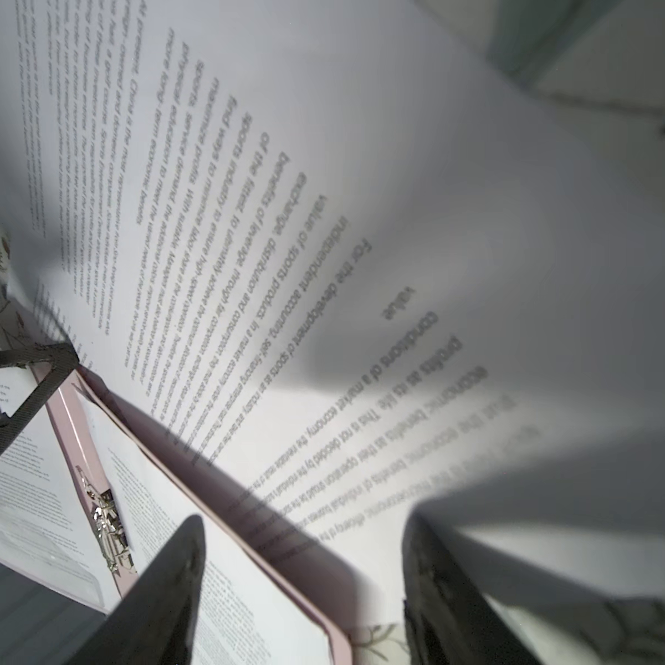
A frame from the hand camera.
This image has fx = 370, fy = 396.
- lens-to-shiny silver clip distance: 12.2in.
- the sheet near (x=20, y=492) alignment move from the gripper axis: Left by 10.8in and down by 8.3in.
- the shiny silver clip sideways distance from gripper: Left by 6.4in.
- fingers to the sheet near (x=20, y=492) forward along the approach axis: 7.7in.
